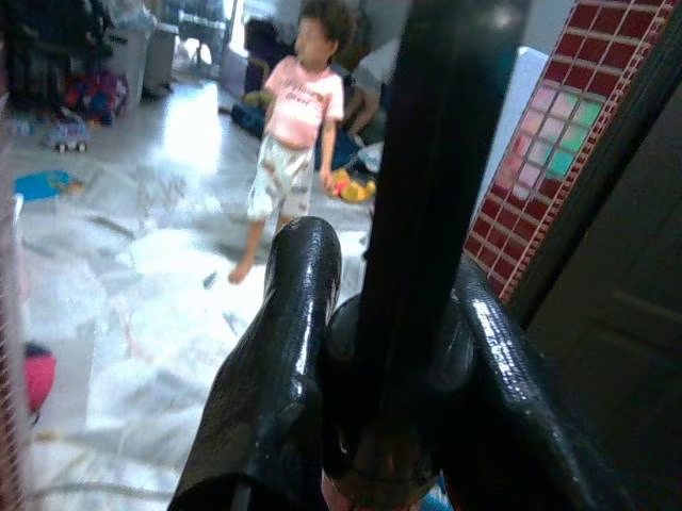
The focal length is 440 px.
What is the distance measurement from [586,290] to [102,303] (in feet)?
4.38

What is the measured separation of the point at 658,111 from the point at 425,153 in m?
1.02

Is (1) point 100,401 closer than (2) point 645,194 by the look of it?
No

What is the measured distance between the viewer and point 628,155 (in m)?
0.85

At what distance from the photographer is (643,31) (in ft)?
2.55

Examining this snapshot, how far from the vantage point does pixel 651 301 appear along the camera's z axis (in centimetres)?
94.2

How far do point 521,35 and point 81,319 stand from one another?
1447mm

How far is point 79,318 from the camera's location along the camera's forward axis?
125.3 centimetres

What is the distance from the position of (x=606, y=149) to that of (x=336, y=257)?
3.073 ft

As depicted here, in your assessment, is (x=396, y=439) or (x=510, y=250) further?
(x=510, y=250)

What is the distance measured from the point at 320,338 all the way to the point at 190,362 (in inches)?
50.45

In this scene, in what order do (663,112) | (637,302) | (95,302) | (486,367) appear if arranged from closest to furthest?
(486,367), (663,112), (637,302), (95,302)

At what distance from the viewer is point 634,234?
2.943 ft

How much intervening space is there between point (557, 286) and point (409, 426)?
103.2 cm

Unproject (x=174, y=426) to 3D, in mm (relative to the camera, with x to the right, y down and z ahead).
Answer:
(-416, 420, 1056)

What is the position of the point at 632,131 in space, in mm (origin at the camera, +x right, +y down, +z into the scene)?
(552, -237, 828)

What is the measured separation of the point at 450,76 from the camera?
0.05 metres

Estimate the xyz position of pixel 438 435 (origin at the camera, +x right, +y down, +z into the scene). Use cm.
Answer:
(1.4, 2.7, 6.4)

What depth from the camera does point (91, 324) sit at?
1250 millimetres

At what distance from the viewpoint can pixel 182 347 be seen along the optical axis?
1273 millimetres

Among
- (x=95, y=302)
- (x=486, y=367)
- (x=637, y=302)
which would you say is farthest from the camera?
(x=95, y=302)

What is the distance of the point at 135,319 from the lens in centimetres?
131.1

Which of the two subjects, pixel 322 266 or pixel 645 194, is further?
pixel 645 194
